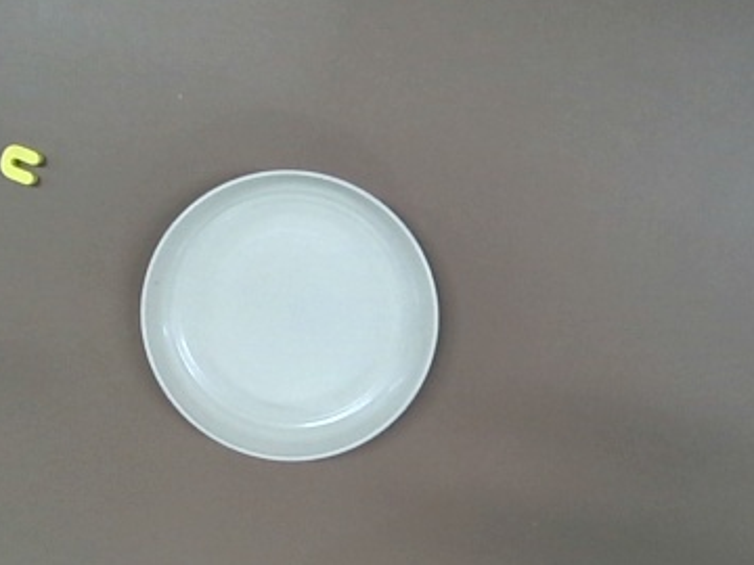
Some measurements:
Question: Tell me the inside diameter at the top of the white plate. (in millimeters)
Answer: 188

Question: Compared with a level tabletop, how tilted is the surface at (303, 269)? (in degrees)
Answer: 1

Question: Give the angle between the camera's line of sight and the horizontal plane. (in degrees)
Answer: 81

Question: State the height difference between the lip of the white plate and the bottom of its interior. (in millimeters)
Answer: 17

